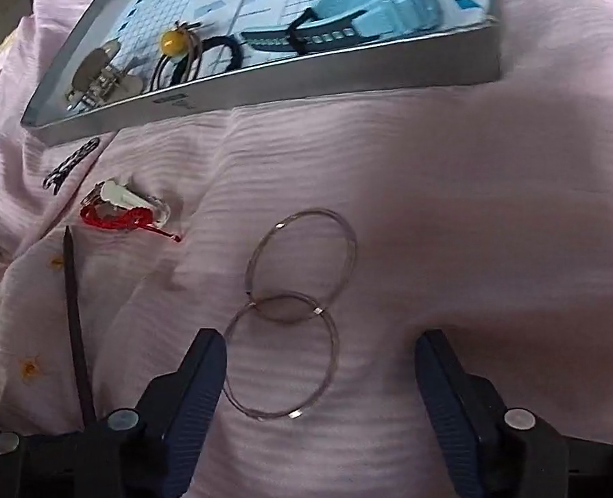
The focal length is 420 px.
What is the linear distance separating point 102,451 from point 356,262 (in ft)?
0.326

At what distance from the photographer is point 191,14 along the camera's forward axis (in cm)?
27.9

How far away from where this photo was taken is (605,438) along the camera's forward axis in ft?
0.273

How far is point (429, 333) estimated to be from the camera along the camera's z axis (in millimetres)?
111

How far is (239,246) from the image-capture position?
0.551 feet

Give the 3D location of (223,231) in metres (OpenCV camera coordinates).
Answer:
(-0.035, -0.007, 0.175)

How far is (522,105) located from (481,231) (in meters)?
0.060

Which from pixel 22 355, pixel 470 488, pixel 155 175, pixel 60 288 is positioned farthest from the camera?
pixel 155 175

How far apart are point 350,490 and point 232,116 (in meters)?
0.179

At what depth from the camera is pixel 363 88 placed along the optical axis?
17.6 cm

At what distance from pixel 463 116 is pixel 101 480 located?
163mm

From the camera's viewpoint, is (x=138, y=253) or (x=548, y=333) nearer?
(x=548, y=333)

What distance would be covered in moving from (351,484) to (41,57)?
44.3cm

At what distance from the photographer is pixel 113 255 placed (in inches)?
7.81

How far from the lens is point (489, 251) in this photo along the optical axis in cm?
12.3

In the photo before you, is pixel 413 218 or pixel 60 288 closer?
pixel 413 218

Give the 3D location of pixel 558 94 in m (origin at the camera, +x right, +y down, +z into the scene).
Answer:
(0.099, -0.060, 0.137)

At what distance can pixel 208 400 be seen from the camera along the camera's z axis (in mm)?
100

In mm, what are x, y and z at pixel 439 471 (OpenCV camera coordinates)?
(35, 61, 99)

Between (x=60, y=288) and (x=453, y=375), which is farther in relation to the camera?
(x=60, y=288)

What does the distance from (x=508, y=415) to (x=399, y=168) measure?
100 millimetres

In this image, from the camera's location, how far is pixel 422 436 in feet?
0.349

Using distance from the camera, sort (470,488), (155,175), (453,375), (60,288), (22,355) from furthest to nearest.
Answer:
(155,175)
(60,288)
(22,355)
(453,375)
(470,488)
